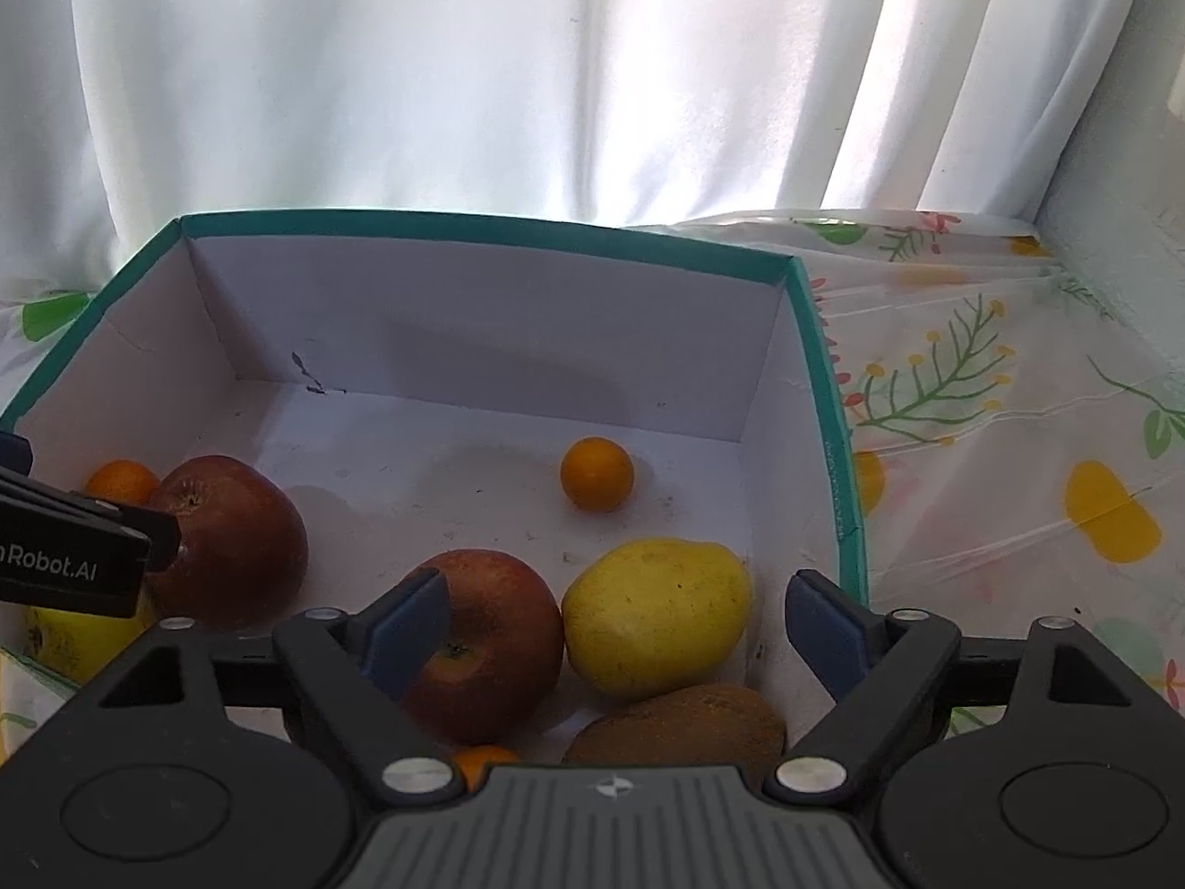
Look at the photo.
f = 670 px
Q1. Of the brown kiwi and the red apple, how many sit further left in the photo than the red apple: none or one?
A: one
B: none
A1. B

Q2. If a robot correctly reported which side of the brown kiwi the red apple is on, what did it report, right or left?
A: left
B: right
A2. A

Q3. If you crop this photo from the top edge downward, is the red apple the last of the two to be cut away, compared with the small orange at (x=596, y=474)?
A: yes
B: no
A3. A

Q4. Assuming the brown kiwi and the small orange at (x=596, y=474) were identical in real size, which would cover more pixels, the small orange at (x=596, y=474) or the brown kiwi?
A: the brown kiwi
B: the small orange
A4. A

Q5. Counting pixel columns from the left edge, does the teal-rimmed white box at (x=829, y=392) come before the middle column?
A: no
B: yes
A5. A

